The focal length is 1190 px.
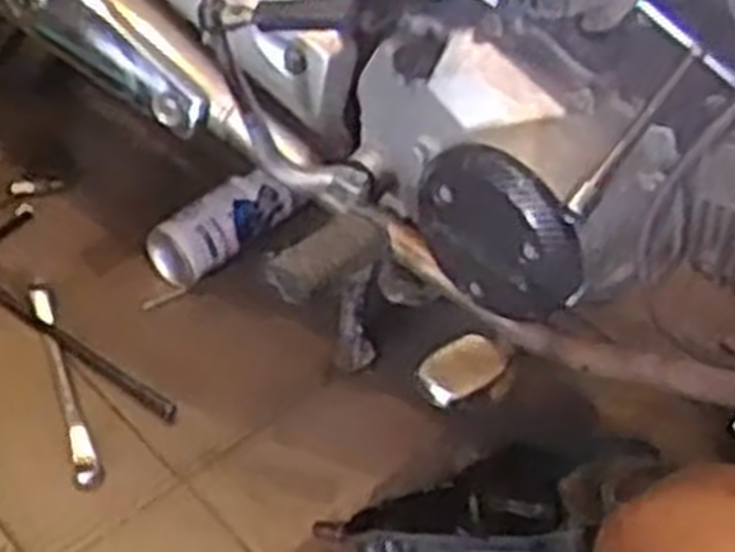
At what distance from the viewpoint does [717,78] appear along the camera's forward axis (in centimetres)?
77.1

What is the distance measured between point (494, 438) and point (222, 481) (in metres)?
0.241

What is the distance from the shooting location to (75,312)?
3.829 ft

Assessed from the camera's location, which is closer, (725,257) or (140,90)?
(725,257)

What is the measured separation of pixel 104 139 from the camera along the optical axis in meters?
1.371

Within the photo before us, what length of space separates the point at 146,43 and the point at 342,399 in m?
0.370

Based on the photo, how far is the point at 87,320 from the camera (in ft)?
3.816

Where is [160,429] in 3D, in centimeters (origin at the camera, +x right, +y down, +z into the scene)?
(-18.9, 14.0, 106.8)

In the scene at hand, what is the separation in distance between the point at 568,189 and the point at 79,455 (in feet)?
1.713

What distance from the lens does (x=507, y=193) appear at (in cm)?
74.9

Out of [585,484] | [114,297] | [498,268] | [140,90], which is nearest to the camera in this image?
[498,268]

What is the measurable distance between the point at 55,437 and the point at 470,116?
50.3 cm

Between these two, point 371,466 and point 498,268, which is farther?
point 371,466

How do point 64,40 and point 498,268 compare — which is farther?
point 64,40

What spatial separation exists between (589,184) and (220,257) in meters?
0.556

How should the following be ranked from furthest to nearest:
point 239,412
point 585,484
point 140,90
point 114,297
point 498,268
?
point 114,297
point 239,412
point 140,90
point 585,484
point 498,268

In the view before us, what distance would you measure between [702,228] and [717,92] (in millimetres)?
87

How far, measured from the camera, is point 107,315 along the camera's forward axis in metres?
1.172

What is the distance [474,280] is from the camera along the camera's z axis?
32.02 inches

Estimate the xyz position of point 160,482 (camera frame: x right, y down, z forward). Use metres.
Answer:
(-0.181, 0.181, 1.027)

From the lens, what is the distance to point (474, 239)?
0.770m

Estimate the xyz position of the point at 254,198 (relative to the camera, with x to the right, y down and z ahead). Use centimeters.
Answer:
(-11.6, -7.9, 120.8)

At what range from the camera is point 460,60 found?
79.3 cm
